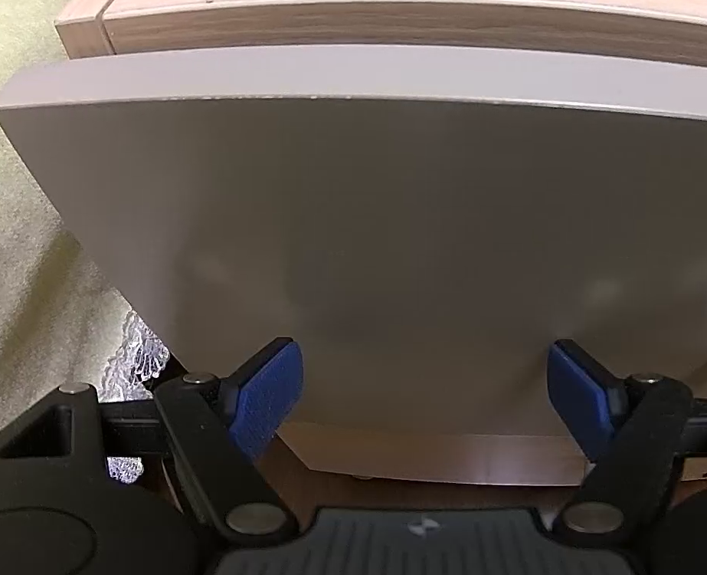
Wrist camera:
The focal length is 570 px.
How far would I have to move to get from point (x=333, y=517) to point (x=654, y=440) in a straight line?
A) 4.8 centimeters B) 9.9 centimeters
A
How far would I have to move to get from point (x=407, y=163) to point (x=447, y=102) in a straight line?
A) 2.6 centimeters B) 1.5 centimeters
B
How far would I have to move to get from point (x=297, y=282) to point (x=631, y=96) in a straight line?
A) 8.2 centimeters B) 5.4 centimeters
A
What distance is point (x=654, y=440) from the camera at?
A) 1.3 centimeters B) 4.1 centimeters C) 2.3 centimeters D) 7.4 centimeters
D
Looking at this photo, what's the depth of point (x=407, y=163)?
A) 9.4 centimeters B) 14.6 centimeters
A
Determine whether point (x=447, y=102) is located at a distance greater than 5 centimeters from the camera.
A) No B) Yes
B
